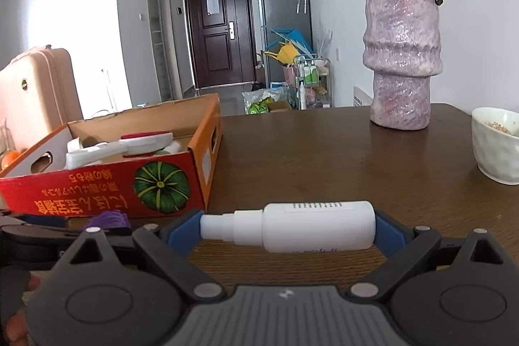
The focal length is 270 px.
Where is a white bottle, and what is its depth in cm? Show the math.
Location: (297, 227)
Endpoints: (287, 203), (288, 252)
Apparent size = √((288 - 287)² + (252 - 203)²) = 49 px
Real size ≈ 2.4 cm
Distance = focal length · real size / apparent size = 270 · 2.4 / 49 = 13.2 cm
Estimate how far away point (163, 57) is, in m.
3.43
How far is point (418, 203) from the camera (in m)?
0.24
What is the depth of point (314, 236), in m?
0.12
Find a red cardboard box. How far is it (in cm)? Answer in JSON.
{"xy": [168, 185], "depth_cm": 23.0}
